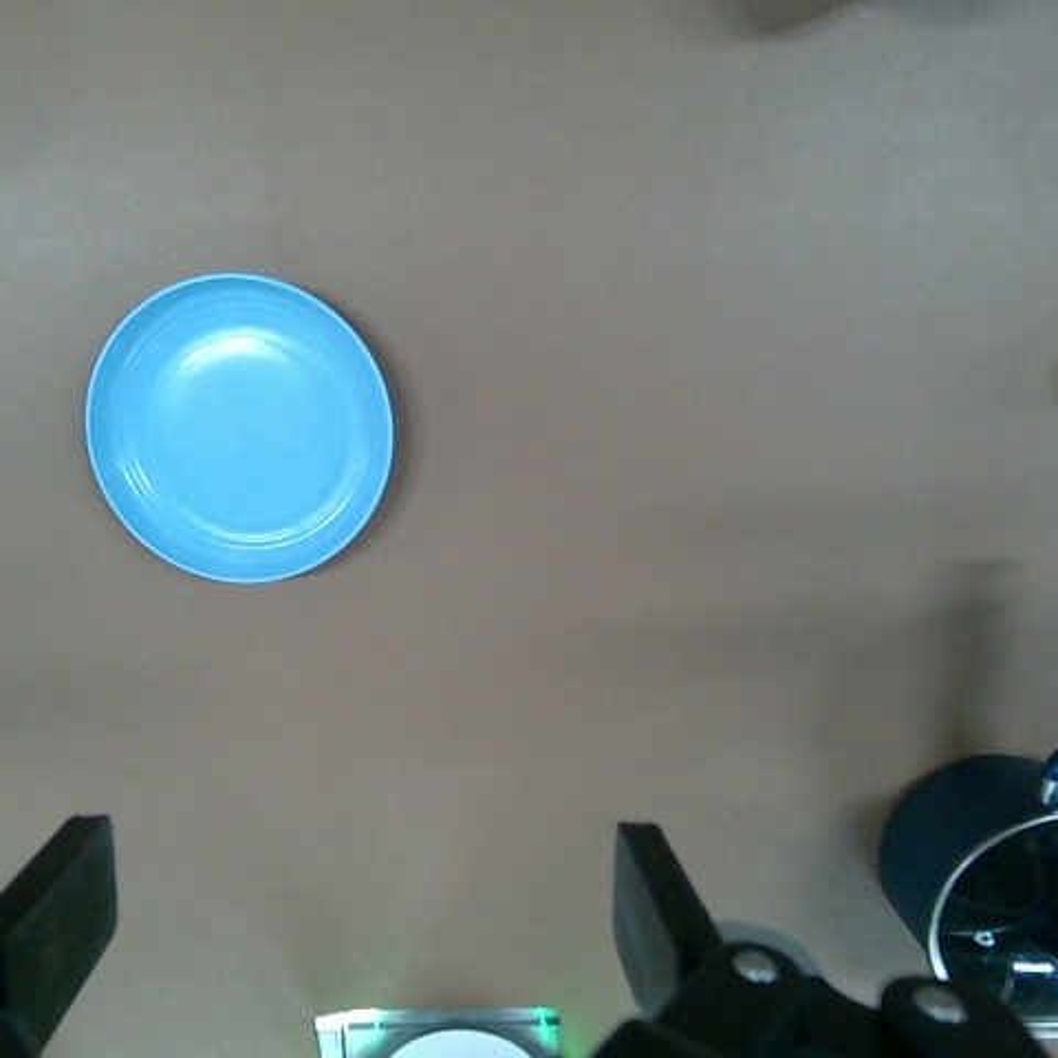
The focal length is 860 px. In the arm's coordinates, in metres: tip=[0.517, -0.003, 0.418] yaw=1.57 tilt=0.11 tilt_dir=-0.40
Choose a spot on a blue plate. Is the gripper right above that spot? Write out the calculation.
Blue plate: at (241, 426)
Spot straight below the gripper: (431, 487)
Offset right in the picture ≈ -0.126 m
Offset up in the picture ≈ 0.044 m
Picture right, in the arm's axes = (cos(yaw), sin(yaw)) = (cos(1.57), sin(1.57)) = (0.001, 1.000)
Picture up, in the arm's axes = (-sin(yaw), cos(yaw)) = (-1.000, 0.001)
Move = offset right × picture right + offset up × picture up = -0.126 × (0.001, 1.000) + 0.044 × (-1.000, 0.001) = (-0.044, -0.126) m
Goal = tip + move = (0.517, -0.003) + (-0.044, -0.126) = (0.473, -0.129) m
Length of the move = √((-0.044)² + (-0.126)²) = 0.133 m
Lined up (within 0.02 m)? 0.133 ≥ 0.02, so no
